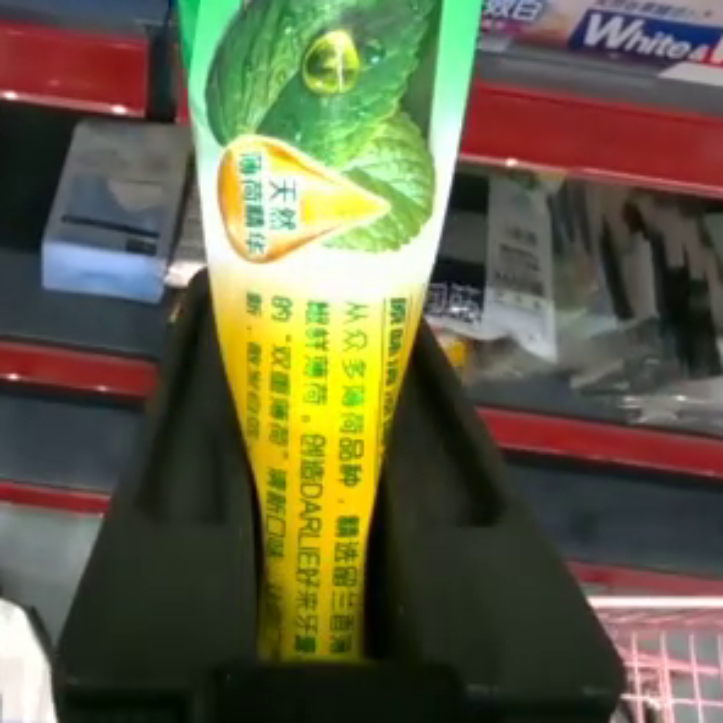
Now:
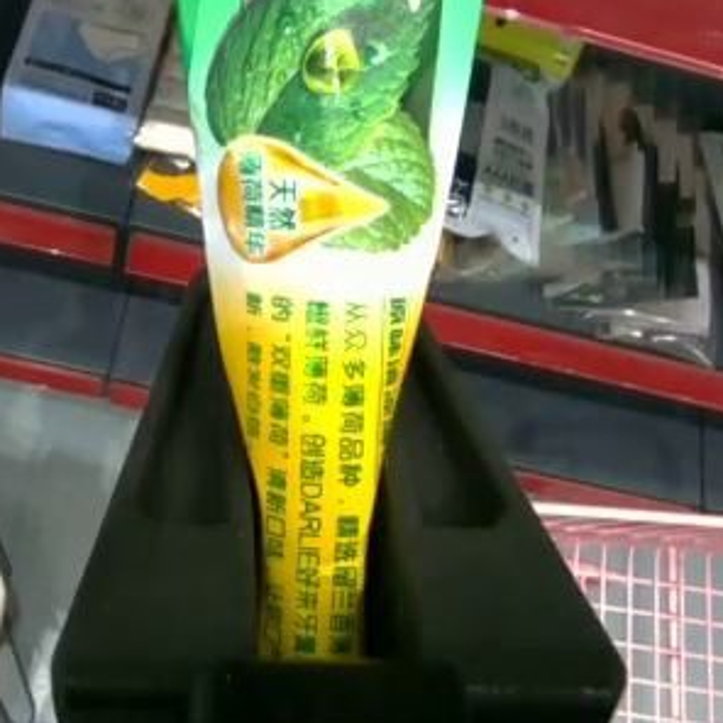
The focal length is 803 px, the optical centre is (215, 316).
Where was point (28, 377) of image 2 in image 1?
[81, 507]
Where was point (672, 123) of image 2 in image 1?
[674, 209]
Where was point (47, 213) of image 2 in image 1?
[91, 354]
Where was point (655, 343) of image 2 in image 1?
[690, 423]
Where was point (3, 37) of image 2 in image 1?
[40, 204]
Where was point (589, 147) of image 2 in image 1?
[595, 242]
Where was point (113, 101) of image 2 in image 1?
[144, 246]
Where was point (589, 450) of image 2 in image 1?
[653, 535]
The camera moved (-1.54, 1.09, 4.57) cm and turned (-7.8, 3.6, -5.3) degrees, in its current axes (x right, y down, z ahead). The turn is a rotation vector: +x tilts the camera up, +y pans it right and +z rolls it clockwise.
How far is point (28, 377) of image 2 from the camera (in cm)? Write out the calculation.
In image 1: (81, 507)
Lens distortion: small
With the camera's turn undone = (81, 507) rotated by (7.8, -3.6, 5.3) degrees = (20, 381)
Disparity in x = 20 - 28 = -8 px, too small to triangulate
Depth by eye ≈ 113.4 cm
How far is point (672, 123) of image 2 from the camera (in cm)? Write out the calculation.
In image 1: (674, 209)
Lens distortion: too large to triangulate
Depth by eye ≈ 78.6 cm
